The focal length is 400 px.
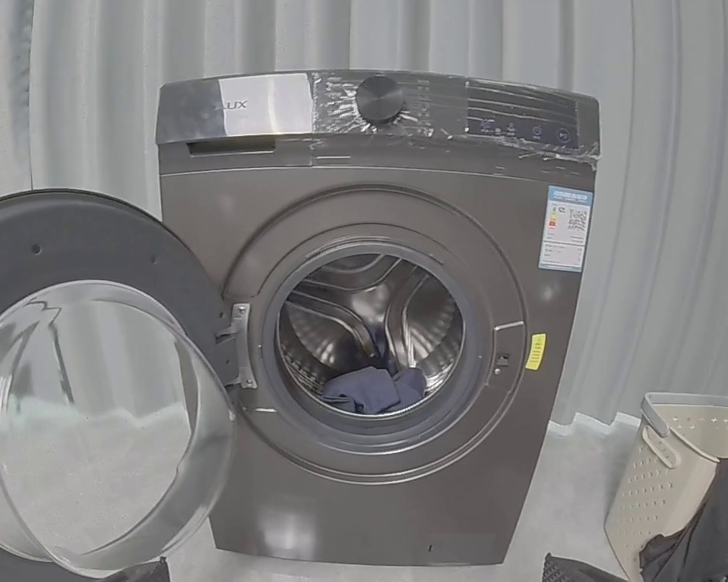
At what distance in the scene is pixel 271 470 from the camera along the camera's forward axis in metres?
0.596

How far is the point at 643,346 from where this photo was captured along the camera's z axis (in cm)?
118.0

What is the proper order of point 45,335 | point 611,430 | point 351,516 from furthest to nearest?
1. point 611,430
2. point 351,516
3. point 45,335

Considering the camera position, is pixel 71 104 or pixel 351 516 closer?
pixel 351 516

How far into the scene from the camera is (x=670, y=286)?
3.676 feet

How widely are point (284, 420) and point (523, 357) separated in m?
0.376

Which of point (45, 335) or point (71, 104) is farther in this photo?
point (71, 104)

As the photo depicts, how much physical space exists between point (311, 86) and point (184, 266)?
26.9 cm

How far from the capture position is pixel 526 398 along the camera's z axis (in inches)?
22.04

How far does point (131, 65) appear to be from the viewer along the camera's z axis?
3.064 ft

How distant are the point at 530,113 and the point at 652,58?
918 millimetres

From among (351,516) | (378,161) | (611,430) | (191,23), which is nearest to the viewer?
(378,161)

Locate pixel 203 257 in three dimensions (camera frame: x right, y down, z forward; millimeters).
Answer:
(-221, -51, 524)

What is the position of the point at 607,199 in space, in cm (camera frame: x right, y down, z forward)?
(69.2, -28.3, 103.5)

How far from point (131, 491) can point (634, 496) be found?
90.4 centimetres

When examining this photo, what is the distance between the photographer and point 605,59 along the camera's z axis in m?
0.955

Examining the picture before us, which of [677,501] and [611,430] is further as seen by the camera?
[611,430]

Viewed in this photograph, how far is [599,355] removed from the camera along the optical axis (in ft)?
3.875

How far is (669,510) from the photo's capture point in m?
0.529

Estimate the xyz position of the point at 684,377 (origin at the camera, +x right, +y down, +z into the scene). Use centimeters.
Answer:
(119.0, 26.6, 119.3)

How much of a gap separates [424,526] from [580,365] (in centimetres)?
79.9

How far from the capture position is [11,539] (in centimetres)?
23.3

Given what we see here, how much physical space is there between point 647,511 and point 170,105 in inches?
41.45
